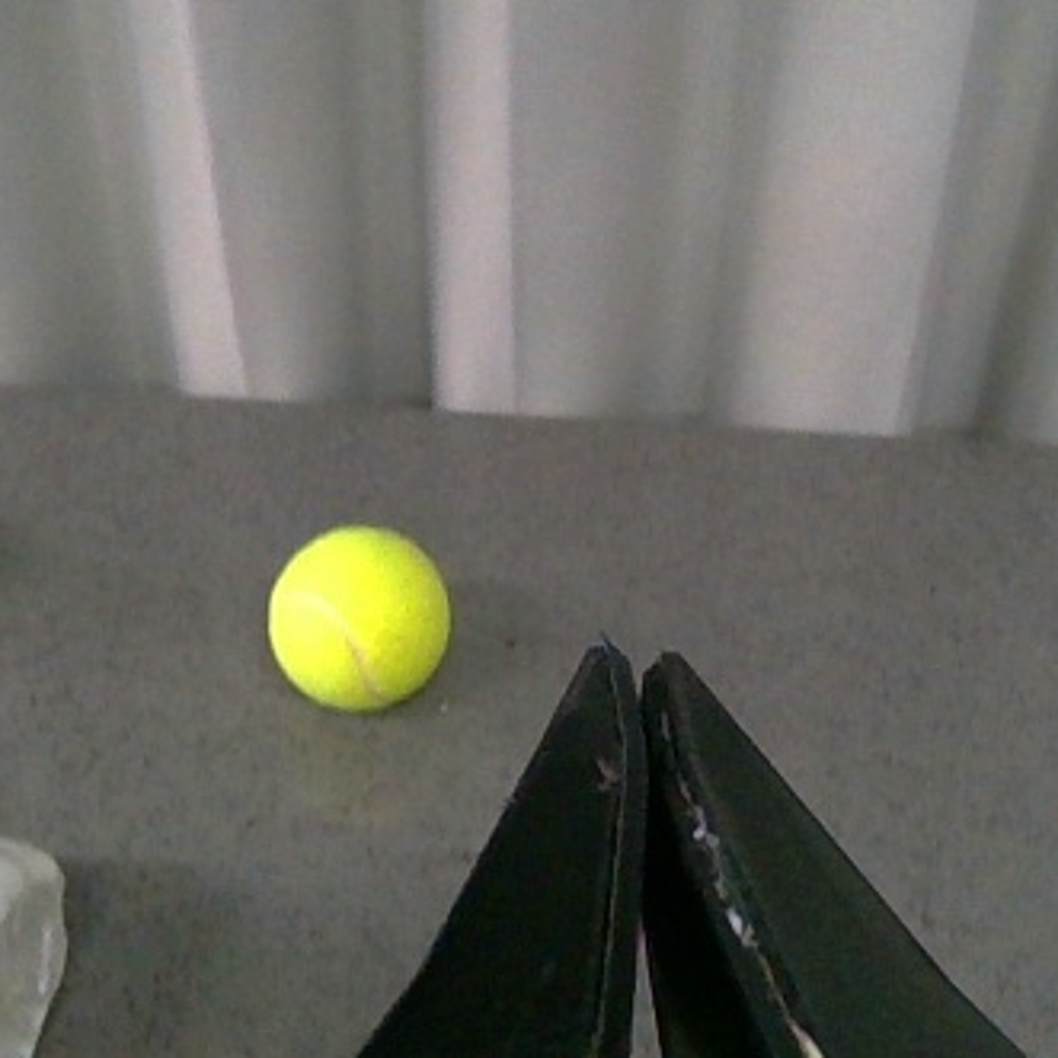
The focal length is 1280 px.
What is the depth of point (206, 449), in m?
0.65
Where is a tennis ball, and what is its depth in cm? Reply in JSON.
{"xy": [356, 608], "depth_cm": 46.4}
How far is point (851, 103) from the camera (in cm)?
58.1
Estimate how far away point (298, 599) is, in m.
0.47
